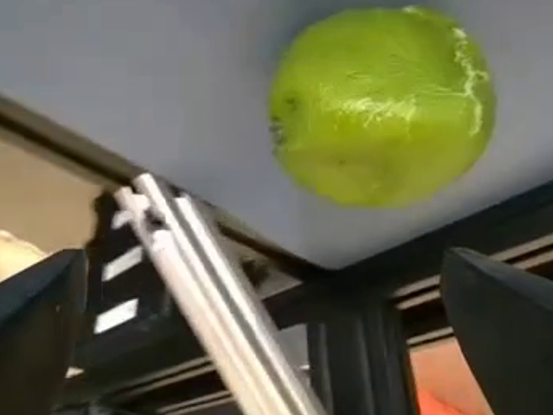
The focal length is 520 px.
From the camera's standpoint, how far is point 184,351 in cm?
33.7

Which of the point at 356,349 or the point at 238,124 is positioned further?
the point at 356,349

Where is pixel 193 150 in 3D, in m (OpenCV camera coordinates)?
(-0.031, -0.022, 0.195)

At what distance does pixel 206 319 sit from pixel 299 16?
0.382 feet

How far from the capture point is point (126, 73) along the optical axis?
161 mm

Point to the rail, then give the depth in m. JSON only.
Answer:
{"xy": [200, 306], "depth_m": 0.202}

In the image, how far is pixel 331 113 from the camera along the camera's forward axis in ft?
0.406

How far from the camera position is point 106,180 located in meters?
0.201

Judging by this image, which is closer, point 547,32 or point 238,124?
point 547,32

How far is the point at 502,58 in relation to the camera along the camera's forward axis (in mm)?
162

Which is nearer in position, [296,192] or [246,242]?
[296,192]

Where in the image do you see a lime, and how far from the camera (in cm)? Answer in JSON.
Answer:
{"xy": [383, 102], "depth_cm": 12.3}

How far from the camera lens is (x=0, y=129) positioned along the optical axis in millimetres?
176

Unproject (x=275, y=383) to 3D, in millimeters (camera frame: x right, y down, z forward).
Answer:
(-1, 68, 205)

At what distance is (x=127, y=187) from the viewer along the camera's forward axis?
206 millimetres

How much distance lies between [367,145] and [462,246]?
0.125 metres

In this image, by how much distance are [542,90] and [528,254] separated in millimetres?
84

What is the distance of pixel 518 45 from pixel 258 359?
14.0 cm

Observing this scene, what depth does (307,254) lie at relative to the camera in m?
0.263
